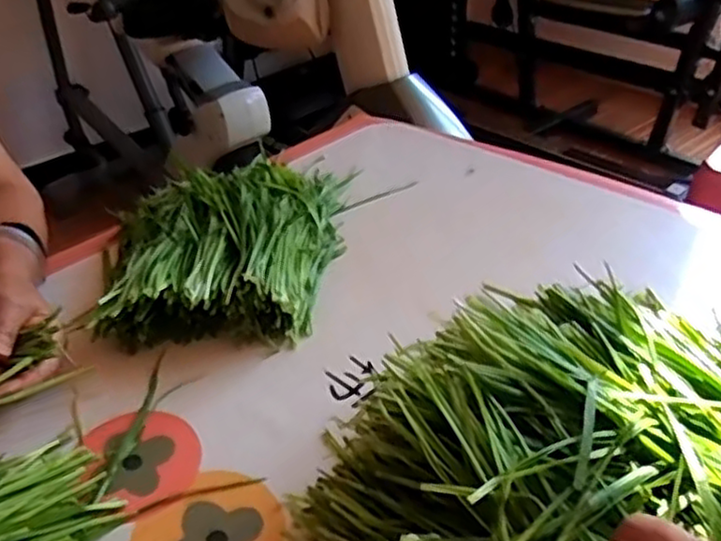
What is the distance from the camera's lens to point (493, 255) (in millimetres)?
720

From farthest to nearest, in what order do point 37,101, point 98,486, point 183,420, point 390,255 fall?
point 37,101, point 390,255, point 183,420, point 98,486

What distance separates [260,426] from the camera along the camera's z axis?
20.80 inches

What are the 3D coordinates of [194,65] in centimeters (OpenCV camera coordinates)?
(-44.3, -54.8, 187.2)

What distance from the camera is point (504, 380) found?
0.407 m

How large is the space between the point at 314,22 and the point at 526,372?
3.469 feet

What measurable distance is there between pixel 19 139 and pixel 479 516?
2507mm

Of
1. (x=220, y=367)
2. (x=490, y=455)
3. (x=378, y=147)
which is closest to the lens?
(x=490, y=455)

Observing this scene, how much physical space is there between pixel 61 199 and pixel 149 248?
2157 millimetres

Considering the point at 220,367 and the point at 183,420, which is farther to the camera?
the point at 220,367

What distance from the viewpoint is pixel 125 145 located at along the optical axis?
7.174 feet

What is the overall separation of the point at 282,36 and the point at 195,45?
618 millimetres

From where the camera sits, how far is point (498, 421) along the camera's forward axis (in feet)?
1.276

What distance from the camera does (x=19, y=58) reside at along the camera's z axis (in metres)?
2.330

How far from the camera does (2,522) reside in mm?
425

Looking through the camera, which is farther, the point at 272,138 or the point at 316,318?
the point at 272,138

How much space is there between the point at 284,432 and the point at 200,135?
1559 millimetres

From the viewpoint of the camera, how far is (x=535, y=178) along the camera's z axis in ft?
2.617

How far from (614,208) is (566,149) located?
1.987m

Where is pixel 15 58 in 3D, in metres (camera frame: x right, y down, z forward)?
(-1.143, -0.703, 2.327)

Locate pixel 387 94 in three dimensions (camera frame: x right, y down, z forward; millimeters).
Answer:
(52, -342, 1362)

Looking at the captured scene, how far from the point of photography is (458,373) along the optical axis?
0.393 meters

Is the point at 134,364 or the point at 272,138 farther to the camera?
the point at 272,138
